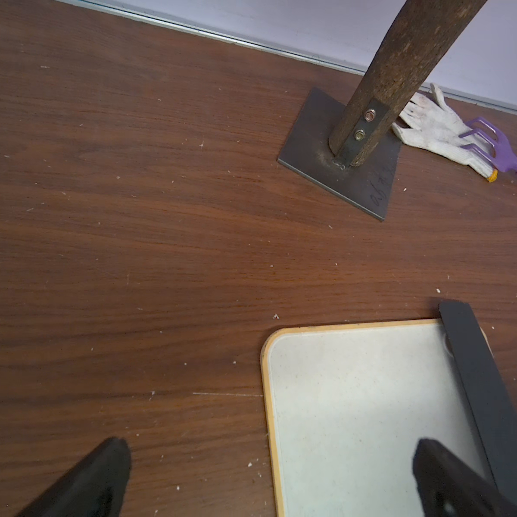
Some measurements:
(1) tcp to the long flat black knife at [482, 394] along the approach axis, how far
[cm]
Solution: 14.3 cm
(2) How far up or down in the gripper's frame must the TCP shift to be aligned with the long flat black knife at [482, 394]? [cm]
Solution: Down: 14.0 cm
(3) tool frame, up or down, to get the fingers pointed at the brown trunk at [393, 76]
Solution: Up
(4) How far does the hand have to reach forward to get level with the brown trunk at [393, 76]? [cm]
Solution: 23.7 cm
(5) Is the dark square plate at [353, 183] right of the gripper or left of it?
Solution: Right
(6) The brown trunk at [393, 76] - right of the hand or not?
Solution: Yes
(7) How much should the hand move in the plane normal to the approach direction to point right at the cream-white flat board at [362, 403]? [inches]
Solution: Right: 3.1 in, down: 4.7 in
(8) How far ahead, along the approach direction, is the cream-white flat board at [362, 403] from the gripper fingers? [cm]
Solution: 11.5 cm
